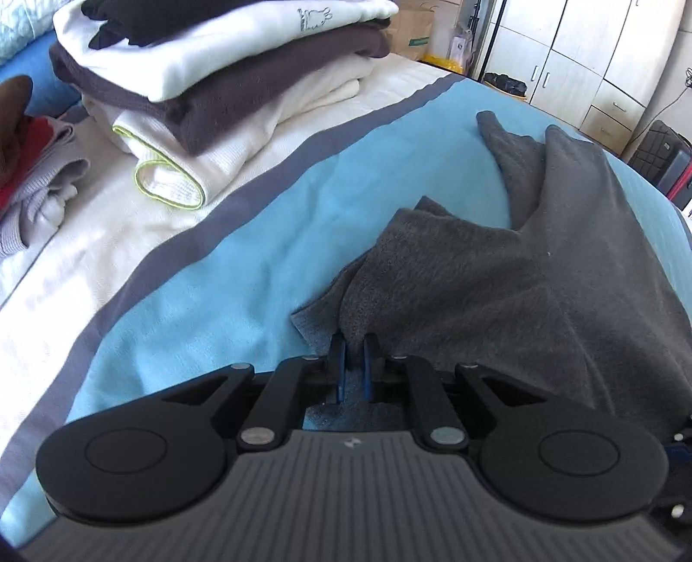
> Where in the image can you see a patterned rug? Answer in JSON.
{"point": null}
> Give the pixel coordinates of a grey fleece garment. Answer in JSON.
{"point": [510, 268]}
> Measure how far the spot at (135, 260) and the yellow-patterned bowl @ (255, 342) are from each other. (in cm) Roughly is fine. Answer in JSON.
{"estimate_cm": null}
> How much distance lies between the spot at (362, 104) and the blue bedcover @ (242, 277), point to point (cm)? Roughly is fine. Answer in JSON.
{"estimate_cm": 27}
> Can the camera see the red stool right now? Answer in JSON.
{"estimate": false}
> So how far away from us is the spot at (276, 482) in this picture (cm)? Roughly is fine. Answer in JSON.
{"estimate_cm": 4}
